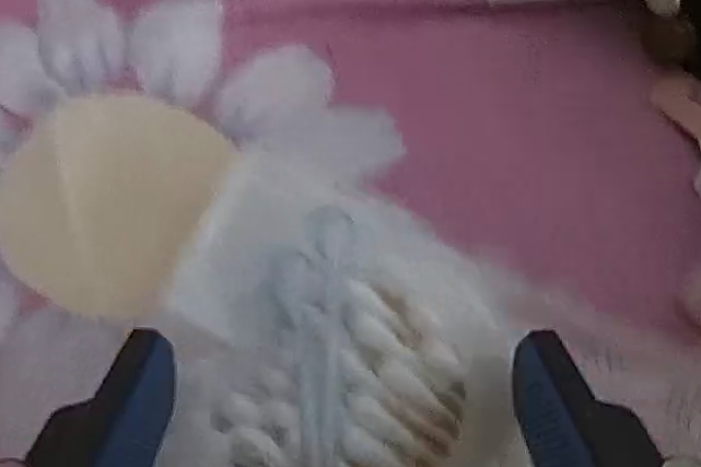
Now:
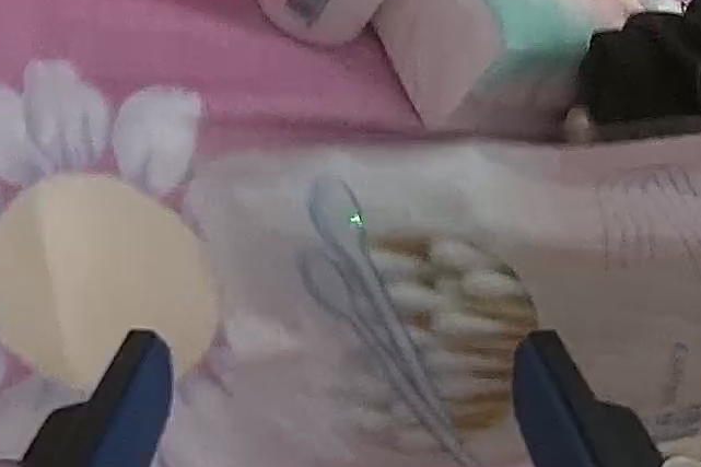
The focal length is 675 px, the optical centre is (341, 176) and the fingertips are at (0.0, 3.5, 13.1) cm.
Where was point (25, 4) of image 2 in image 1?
out of view
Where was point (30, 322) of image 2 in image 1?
[45, 252]
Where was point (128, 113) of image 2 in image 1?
[146, 26]
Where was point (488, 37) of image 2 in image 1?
out of view
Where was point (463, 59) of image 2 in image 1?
out of view
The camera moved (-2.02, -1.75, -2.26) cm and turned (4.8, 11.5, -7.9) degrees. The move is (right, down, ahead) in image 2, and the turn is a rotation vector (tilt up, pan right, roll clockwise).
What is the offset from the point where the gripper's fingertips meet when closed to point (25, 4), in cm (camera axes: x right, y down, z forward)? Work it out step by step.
In image 1: out of view, so can't triangulate
Estimated depth ≈ 19.0 cm
Right of the camera ≈ -9.9 cm
Down from the camera ≈ -5.4 cm
Offset = (right, down, depth) - fingertips = (-9.9, -5.4, 19.0) - (0.0, 3.5, 13.1) = (-9.9, -8.9, 5.9) cm
If I closed now, would that point be between the fingertips? no
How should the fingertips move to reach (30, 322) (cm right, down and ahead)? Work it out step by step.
In image 1: (45, 252)
Lens distortion: large, but it mostly cancels out here
Corrected for the turn = (45, 252) rotated by (-4.8, -11.5, 7.9) degrees = (-153, 265)
Parallax in x = -153 - 30 = -183 px
Pixels from centre = -153 - 341 = -494 px
Depth = (focal length · move right - pixels from centre · move ahead) / parallax = (675 · (-2.02) - (-494) · (-2.26)) / (-183) = (-1363.5 - 1116.44) / (-183) = -2479.94 / (-183) = 13.6 cm
Right of the camera ≈ -6.9 cm
Down from the camera ≈ 3.2 cm
Offset = (right, down, depth) - fingertips = (-6.9, 3.2, 13.6) - (0.0, 3.5, 13.1) = (-6.9, -0.3, 0.5) cm
If I closed now, would that point be between the fingertips? no
